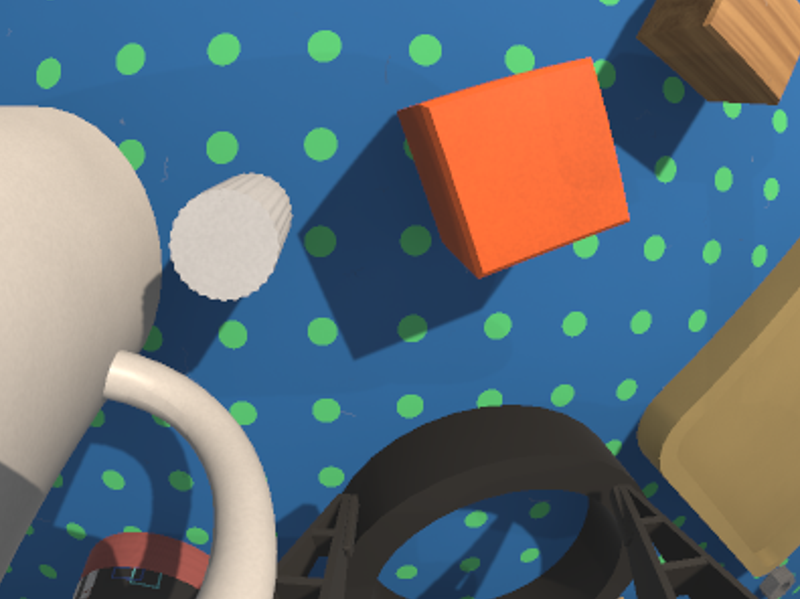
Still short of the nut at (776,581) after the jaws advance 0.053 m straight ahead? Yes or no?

no

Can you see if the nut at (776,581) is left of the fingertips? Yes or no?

no

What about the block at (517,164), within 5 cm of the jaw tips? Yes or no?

no

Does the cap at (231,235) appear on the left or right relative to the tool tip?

left

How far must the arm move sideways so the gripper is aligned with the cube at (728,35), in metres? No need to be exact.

right: 0.05 m

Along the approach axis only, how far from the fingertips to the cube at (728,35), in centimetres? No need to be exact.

~2 cm

